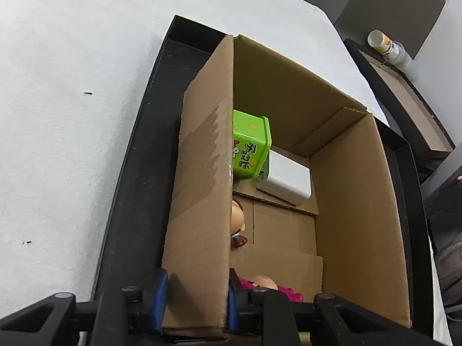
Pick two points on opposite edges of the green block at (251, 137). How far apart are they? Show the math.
Actual size ≈ 4.8 cm
Opposite edges: (251, 178), (252, 115)
Size in the image = sqrt((252 - 251)^2 + (178 - 115)^2) = 63 px
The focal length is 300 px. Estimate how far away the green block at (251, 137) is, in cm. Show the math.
Depth = focal length * actual size / size in the image = 300 * 4.8 / 63 = 22.9 cm
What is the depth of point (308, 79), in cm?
22.1
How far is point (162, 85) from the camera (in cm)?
28.0
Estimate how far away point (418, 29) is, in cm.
70.0
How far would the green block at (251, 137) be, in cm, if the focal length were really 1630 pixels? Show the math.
Depth = focal length * actual size / size in the image = 1630 * 4.8 / 63 = 124.2 cm
